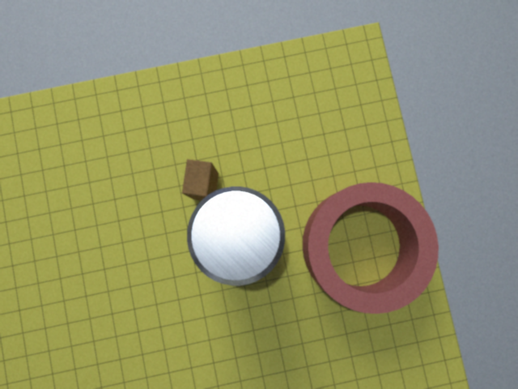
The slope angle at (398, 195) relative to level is 0°.
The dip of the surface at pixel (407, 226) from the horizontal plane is 90°.
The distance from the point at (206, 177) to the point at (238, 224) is 7.6cm.
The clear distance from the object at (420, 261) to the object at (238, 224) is 2.4cm.
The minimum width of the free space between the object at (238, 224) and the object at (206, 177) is 0.8cm.
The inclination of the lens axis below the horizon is 85°.
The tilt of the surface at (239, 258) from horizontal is 0°.
